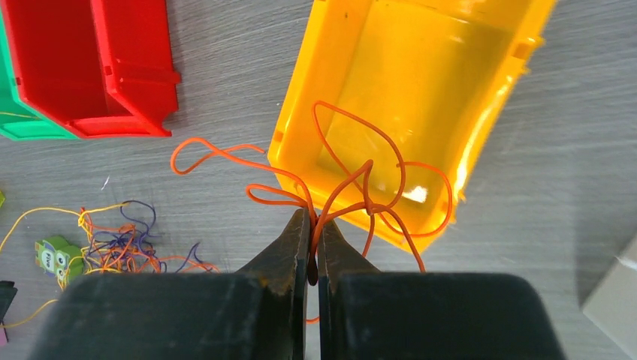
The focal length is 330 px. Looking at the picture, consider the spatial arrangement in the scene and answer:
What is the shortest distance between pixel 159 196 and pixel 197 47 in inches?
6.69

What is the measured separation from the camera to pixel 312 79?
20.9cm

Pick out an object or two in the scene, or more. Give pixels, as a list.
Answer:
- orange cable (347,184)

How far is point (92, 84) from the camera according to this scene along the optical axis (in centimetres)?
34.6

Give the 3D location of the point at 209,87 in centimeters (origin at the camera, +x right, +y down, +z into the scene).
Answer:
(-10.9, -9.2, 31.6)

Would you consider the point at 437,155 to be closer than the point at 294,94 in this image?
No

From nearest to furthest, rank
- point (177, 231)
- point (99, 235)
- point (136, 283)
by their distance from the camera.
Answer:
point (136, 283) < point (177, 231) < point (99, 235)

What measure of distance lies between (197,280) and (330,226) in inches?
3.56

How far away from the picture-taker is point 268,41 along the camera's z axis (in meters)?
0.286

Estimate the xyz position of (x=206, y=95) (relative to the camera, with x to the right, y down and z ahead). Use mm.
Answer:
(-113, -84, 319)

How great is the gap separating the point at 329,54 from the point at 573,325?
0.893 ft

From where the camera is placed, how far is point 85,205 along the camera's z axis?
41.6 centimetres

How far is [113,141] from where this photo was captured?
0.376 m

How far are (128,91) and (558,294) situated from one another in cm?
37.7

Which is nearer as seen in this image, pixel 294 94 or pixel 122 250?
pixel 294 94

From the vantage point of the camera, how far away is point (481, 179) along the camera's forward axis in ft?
0.815

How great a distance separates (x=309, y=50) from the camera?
7.70 inches

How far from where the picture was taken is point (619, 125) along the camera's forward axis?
0.213m
